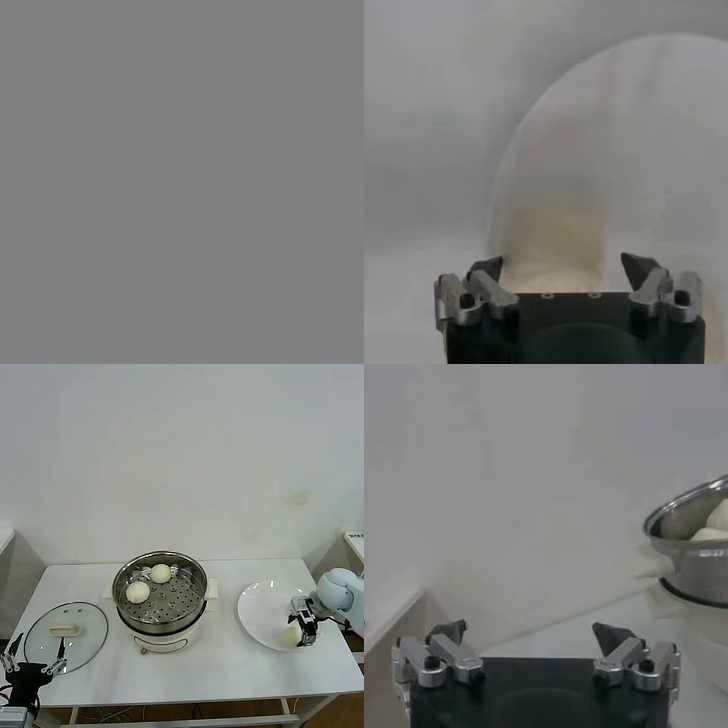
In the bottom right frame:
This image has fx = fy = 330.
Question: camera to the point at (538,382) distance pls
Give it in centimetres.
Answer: about 68.4cm

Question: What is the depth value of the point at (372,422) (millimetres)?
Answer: about 719mm

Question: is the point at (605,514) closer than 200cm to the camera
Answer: yes

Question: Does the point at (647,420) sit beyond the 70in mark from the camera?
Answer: no

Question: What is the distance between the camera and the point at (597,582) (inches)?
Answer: about 29.8in

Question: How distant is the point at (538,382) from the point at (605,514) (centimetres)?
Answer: about 31.2cm

